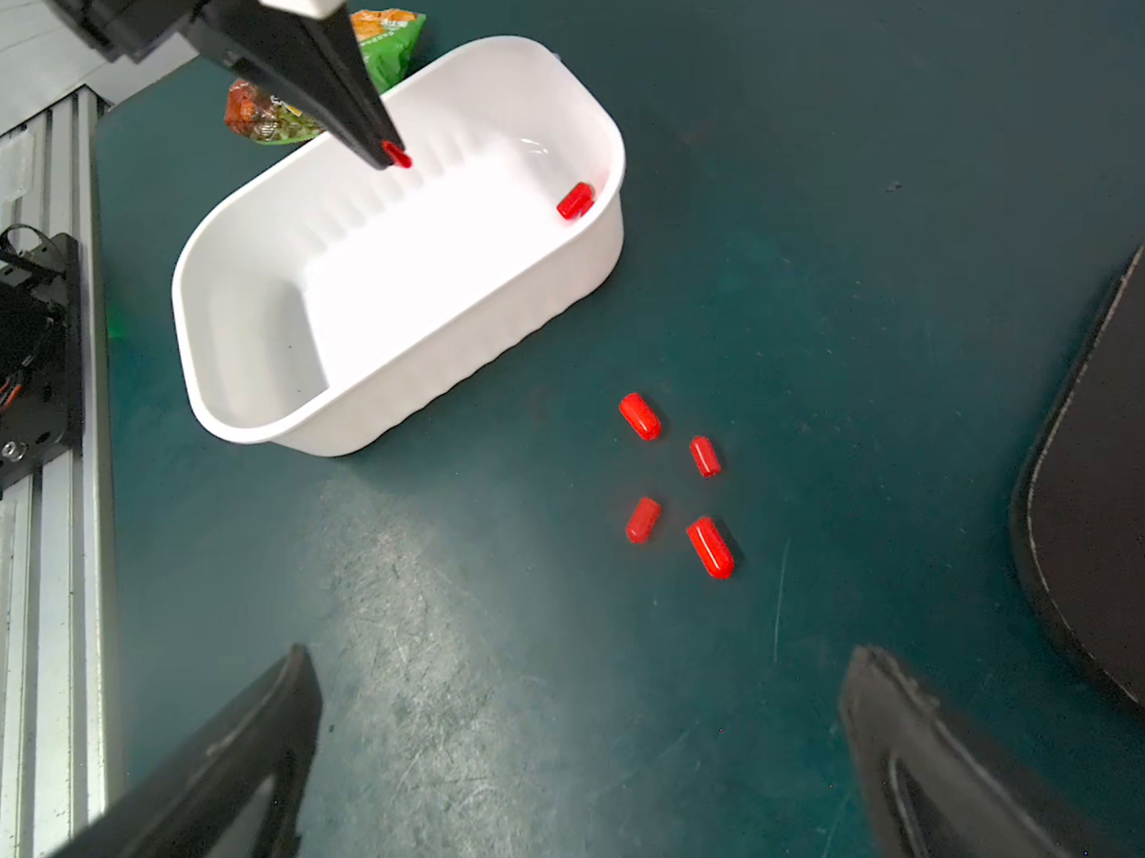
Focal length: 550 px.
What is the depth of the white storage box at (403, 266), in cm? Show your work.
True span ≈ 17.2 cm
Endpoints: (317, 139), (474, 370)
Apparent span = √((474 − 317)² + (370 − 139)²) = 279 px
Depth = focal length × true span / apparent span = 550 × 17.2 / 279 = 33.9 cm
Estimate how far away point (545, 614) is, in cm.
26.0
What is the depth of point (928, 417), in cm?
25.9
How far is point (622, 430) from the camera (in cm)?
29.0
